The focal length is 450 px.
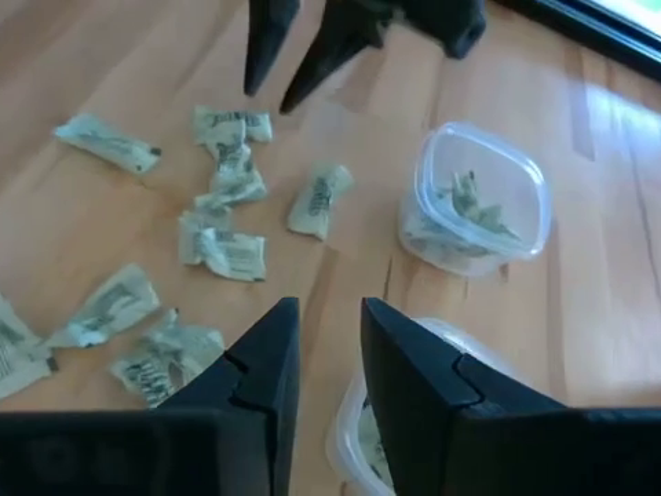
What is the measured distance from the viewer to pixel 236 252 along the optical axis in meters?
0.25

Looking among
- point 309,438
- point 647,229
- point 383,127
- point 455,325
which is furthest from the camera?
point 647,229

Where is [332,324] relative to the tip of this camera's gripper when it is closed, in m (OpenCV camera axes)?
(-0.002, 0.026, 0.149)

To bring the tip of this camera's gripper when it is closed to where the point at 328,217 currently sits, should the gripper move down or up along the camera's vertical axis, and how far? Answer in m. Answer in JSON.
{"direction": "up", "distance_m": 0.038}

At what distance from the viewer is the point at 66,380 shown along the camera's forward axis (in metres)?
0.20

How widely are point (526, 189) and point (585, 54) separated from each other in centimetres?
34.4

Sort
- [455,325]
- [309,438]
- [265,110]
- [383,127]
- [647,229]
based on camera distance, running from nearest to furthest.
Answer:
[309,438] → [455,325] → [265,110] → [383,127] → [647,229]

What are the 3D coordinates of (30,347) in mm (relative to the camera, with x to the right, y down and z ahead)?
(-136, 46, 194)

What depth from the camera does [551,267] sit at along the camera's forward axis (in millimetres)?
343

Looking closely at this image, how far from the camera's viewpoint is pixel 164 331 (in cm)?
21.2

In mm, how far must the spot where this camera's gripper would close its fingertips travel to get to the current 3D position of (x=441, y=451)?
48

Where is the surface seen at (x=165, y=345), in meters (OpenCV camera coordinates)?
(-0.078, 0.046, 0.207)

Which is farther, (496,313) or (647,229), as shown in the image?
(647,229)

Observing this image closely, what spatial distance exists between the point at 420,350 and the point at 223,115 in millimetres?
254

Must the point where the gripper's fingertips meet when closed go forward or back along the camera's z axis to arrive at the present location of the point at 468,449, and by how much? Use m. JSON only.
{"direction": "back", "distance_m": 0.053}

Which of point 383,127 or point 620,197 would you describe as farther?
point 620,197

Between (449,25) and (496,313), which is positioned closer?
(449,25)

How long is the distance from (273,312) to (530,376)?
24.5 centimetres

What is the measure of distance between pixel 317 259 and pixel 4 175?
0.596 feet

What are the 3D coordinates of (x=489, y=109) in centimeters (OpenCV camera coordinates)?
(14.3, -12.6, 41.7)

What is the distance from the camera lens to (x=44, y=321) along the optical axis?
0.21 metres

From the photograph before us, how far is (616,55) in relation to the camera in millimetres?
548

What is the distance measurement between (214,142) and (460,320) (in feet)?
0.64

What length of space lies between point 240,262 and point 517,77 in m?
0.36

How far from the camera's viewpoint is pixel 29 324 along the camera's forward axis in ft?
0.66

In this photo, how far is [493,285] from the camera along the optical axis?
1.031 feet

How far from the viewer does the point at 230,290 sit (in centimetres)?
24.7
